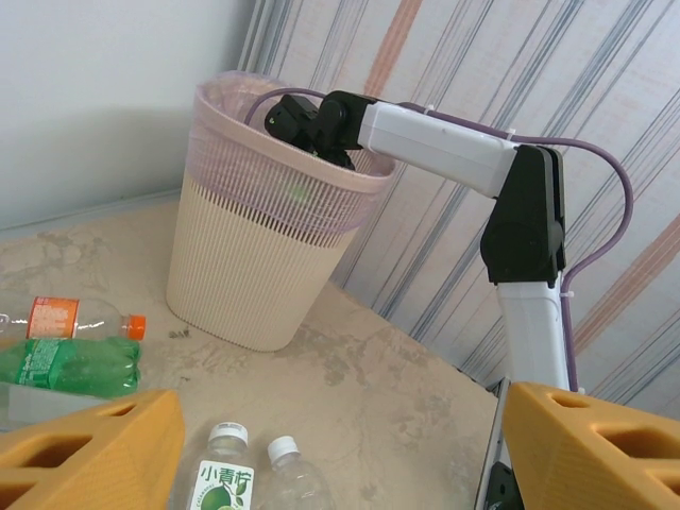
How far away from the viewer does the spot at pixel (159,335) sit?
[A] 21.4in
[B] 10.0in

A

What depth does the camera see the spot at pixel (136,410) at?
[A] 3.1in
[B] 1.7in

A

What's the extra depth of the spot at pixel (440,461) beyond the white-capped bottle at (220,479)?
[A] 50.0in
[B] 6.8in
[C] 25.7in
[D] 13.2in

B

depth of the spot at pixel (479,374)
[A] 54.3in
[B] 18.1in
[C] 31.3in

C

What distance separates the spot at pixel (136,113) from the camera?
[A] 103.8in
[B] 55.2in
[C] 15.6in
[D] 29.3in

D

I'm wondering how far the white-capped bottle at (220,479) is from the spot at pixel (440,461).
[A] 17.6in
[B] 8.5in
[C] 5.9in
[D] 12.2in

D

